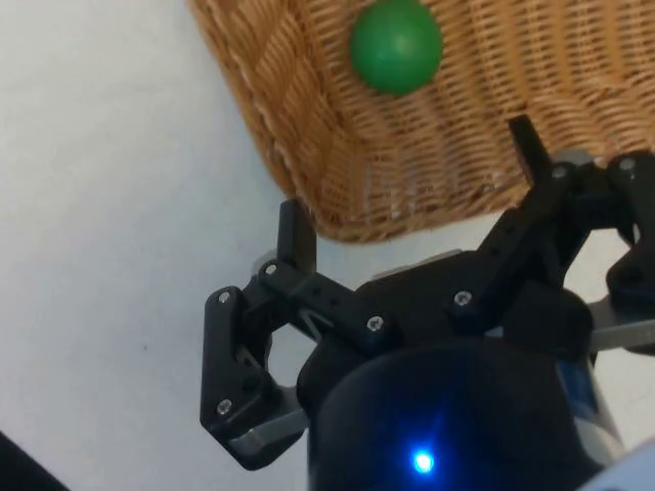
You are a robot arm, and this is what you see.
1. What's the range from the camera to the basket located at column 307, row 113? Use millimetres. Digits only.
308
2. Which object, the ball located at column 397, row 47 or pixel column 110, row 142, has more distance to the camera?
pixel column 110, row 142
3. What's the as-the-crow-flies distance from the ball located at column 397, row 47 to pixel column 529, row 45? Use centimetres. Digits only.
7.8
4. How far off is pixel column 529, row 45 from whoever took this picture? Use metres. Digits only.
0.309
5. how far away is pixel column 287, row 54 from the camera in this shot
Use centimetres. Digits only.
29.1
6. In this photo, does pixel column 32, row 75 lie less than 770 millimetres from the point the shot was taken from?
yes
